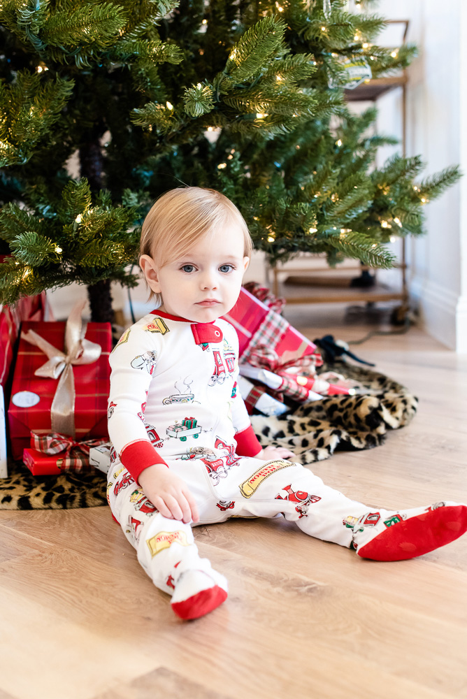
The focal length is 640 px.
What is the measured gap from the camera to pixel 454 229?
2.08m

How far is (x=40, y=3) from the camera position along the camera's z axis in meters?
1.01

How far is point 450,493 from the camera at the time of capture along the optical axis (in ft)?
3.54

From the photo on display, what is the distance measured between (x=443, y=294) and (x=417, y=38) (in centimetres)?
104

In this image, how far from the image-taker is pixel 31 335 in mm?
1304

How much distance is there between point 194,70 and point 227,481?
33.4 inches

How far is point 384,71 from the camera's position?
1585 mm

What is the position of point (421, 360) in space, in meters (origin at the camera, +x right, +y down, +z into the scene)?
(0.58, 0.03, 1.99)

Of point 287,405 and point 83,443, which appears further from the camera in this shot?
point 287,405

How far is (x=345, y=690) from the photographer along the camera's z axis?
0.63 m

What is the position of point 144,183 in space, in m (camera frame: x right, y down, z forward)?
(-0.21, -0.38, 1.48)

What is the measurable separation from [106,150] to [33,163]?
171 millimetres

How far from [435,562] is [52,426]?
0.74 m

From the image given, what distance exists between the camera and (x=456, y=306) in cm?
207

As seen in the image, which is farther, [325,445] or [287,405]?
[287,405]

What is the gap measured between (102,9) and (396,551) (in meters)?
0.91

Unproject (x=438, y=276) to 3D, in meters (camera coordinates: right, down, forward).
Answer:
(0.74, -0.26, 2.31)

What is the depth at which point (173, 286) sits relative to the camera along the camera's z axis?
1.00 m

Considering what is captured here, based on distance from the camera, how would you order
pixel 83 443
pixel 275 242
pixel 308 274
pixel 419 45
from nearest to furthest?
pixel 83 443 → pixel 275 242 → pixel 419 45 → pixel 308 274

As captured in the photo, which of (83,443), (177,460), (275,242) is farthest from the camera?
(275,242)

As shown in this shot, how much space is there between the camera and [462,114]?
1991 millimetres

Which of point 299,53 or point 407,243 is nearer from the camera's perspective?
point 299,53

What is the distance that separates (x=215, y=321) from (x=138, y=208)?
17.5 inches
